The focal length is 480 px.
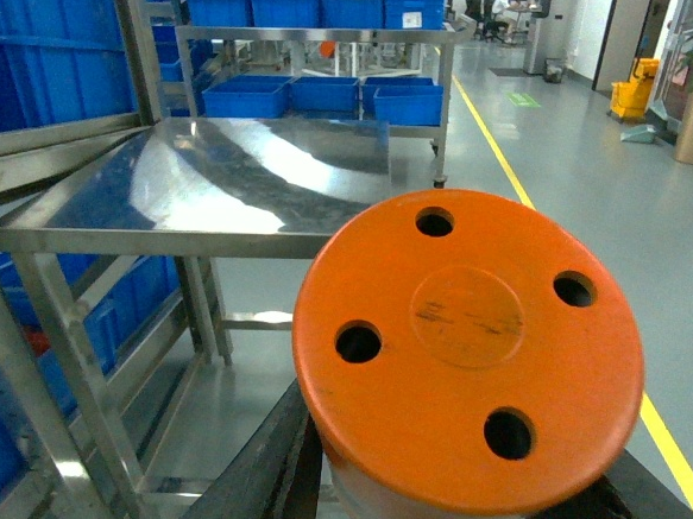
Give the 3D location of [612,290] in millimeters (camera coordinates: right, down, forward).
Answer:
(36, 4, 64)

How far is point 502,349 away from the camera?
0.202ft

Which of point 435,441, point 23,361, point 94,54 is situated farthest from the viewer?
point 94,54

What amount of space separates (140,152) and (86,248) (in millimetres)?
367

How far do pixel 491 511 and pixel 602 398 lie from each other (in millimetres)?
21

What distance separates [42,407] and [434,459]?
2.901 feet

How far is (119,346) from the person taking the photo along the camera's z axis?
120.9 centimetres

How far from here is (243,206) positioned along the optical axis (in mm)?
732

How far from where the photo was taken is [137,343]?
4.017ft

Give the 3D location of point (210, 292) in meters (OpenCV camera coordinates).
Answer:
(-0.392, 0.098, 1.417)

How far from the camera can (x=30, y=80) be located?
0.88 meters

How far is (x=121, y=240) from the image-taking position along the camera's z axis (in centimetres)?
66.0

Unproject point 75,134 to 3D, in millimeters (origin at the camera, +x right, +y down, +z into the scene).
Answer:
(-507, -234, 928)

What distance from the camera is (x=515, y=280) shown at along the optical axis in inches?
2.53

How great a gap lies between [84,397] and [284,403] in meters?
0.88

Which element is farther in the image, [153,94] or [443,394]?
[153,94]

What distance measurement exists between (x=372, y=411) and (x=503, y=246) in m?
0.03

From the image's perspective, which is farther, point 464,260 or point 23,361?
point 23,361

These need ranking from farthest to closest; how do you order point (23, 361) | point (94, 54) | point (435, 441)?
point (94, 54) → point (23, 361) → point (435, 441)

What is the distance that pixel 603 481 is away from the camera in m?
0.06

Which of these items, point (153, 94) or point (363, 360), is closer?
point (363, 360)

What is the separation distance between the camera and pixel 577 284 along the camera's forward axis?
0.213 ft

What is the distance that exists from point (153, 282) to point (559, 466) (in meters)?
1.45
